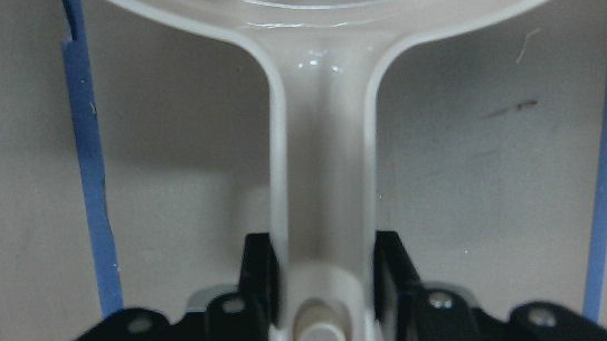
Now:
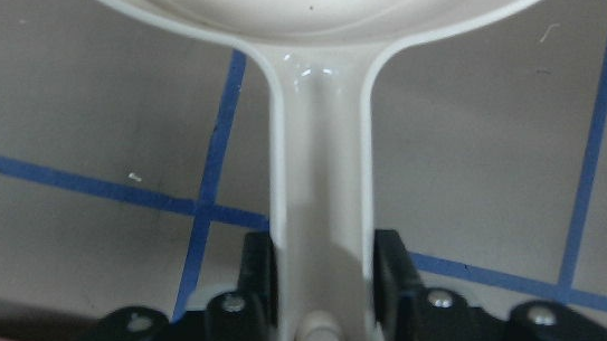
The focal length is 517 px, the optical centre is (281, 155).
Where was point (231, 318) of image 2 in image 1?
on the gripper
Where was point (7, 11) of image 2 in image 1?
out of view
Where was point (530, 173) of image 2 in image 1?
[524, 225]
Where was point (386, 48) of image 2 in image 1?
moved
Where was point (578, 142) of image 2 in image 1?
[584, 158]
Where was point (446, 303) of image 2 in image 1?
on the gripper
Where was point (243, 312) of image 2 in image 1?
on the gripper
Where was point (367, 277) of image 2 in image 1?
moved
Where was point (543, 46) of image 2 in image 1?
[517, 29]
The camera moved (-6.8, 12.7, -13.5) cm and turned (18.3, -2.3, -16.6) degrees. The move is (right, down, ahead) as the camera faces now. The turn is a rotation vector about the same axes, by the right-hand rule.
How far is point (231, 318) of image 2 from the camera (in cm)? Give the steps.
In image 1: it moves with the camera, so can't triangulate
Depth ~ 10.2 cm
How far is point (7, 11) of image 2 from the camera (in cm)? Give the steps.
In image 1: out of view, so can't triangulate
Depth ~ 32.9 cm
